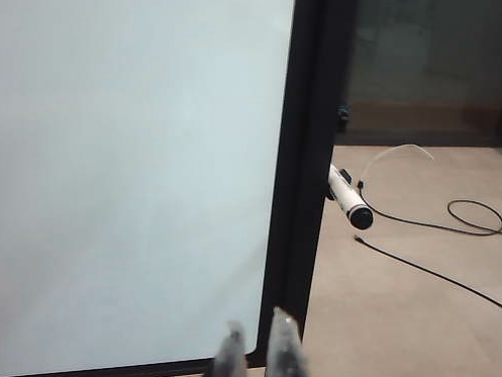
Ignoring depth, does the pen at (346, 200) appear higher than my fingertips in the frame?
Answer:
yes
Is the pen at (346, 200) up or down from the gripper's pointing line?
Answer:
down
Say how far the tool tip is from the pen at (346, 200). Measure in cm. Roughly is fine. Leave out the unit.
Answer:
21
